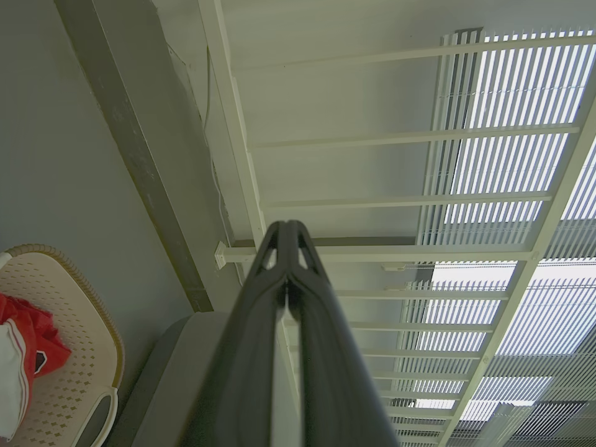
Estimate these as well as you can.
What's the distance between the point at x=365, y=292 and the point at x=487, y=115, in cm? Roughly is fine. 64 cm
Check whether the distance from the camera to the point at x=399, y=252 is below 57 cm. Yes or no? no
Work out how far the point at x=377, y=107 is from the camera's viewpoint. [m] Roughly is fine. 0.89 m
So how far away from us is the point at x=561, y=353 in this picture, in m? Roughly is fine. 1.35 m
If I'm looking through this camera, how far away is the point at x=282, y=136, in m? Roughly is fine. 0.96 m
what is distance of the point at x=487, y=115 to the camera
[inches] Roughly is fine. 33 in
